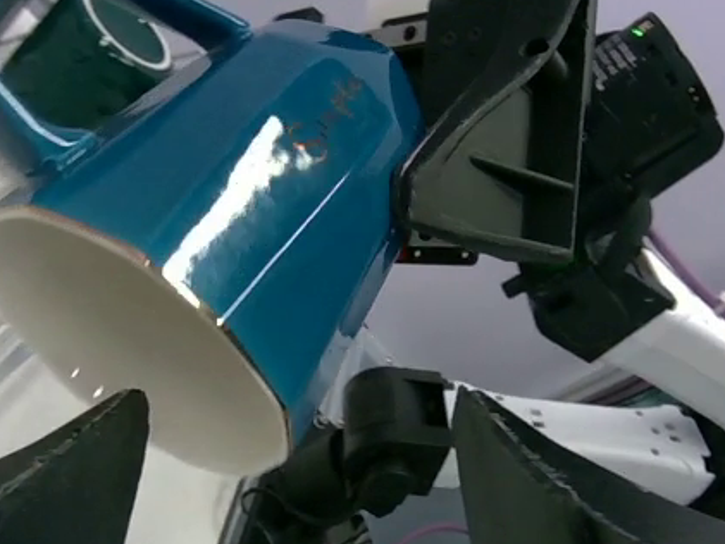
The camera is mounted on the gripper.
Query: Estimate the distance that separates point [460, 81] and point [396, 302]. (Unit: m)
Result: 0.561
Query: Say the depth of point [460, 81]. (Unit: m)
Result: 0.219
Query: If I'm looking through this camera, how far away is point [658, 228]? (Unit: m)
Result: 0.705
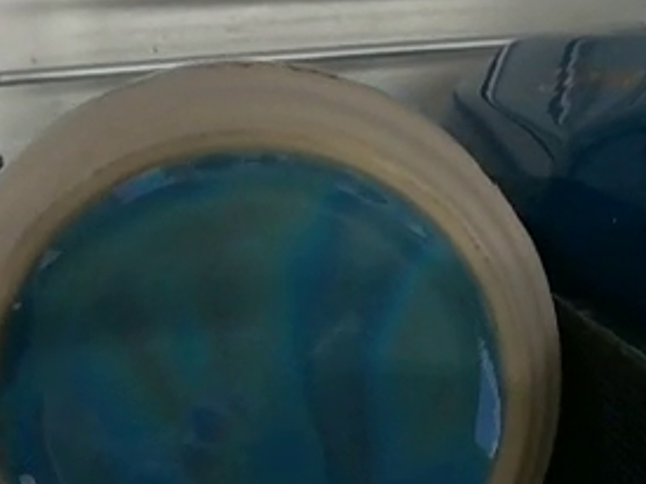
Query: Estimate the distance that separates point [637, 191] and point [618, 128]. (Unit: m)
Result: 0.016
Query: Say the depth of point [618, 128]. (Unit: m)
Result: 0.150
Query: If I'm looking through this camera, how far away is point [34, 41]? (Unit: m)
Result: 0.256
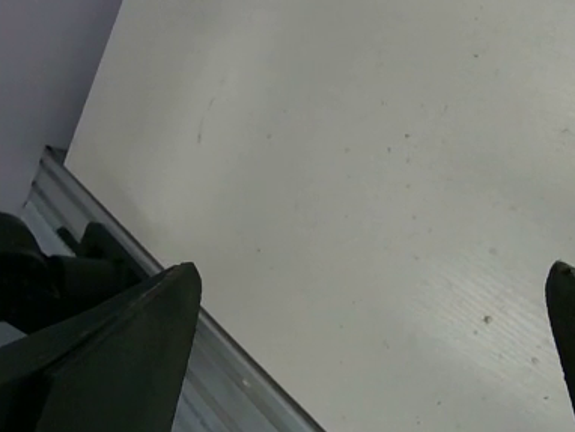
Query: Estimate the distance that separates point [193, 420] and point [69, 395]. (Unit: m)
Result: 0.405
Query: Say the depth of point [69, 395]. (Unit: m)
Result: 0.092
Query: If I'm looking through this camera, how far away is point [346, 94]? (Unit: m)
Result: 0.402
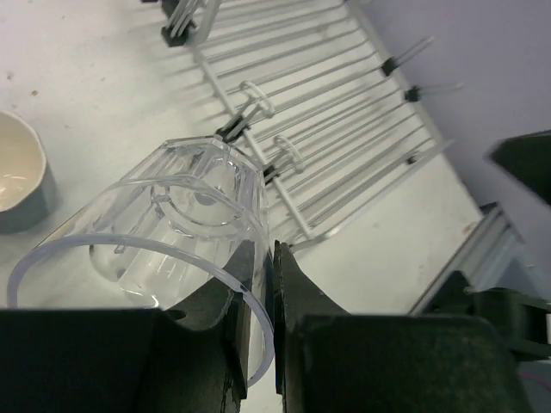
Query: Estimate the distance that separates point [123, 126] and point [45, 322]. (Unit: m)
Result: 0.400
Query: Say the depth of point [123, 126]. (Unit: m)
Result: 0.385
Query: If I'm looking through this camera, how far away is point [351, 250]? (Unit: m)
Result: 0.483
